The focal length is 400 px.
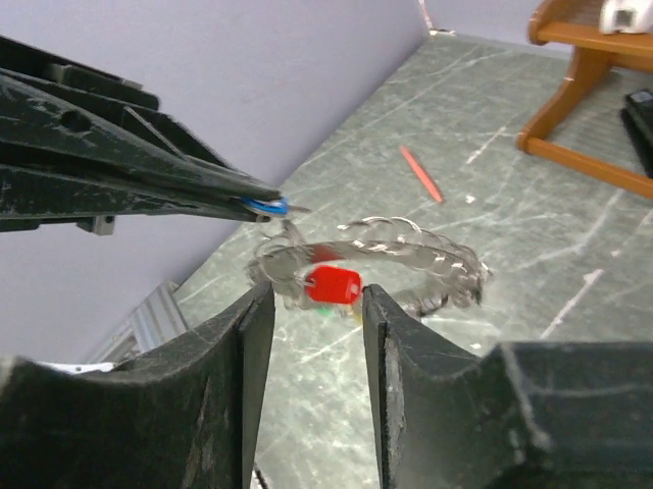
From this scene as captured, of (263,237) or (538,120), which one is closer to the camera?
(538,120)

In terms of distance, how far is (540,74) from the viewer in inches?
23.73

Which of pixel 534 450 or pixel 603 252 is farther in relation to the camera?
pixel 603 252

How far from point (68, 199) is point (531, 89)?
634 mm

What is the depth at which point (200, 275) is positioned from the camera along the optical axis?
722mm

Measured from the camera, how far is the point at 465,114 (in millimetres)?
630

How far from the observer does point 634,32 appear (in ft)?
1.183

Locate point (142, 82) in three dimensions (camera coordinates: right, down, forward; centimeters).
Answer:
(-27.5, -23.0, 57.1)

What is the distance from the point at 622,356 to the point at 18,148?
175 mm

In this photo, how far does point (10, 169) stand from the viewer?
0.442ft

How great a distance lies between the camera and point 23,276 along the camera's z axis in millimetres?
612

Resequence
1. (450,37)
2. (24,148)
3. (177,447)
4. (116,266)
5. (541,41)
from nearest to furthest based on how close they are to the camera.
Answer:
(177,447) < (24,148) < (541,41) < (116,266) < (450,37)

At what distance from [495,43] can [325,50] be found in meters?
0.295

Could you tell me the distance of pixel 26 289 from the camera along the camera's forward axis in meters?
0.623

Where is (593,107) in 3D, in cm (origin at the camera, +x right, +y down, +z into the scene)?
(34.5, -17.9, 52.8)

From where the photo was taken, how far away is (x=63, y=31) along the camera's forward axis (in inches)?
19.56

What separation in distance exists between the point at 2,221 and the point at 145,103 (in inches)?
3.27

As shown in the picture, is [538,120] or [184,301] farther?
[184,301]

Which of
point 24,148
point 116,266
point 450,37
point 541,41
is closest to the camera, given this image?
point 24,148

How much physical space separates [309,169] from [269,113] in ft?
0.395

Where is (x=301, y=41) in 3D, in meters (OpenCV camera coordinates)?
(-0.055, -0.341, 0.677)

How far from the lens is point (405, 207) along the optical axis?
1.929 ft

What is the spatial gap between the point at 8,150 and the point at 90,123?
0.089ft
